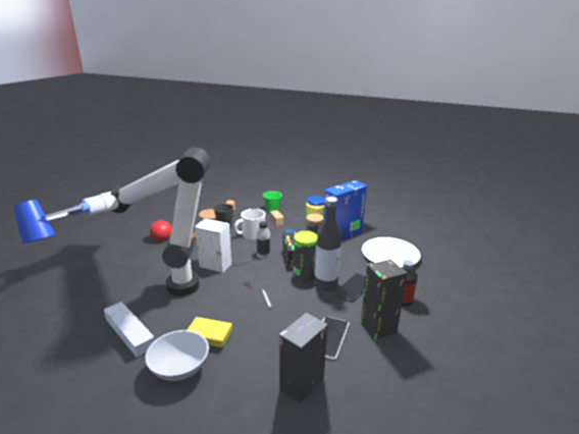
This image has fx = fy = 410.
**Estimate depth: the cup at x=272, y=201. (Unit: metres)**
About 1.73 m from the camera.

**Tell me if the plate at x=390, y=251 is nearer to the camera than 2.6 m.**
yep

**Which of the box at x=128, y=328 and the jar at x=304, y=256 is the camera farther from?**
The jar is more distant.

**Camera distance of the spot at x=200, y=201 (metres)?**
Maybe 1.89 m.

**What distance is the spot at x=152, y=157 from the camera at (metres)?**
Estimated at 2.45 m.

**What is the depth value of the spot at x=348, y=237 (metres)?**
The spot at x=348, y=237 sits about 1.58 m away.

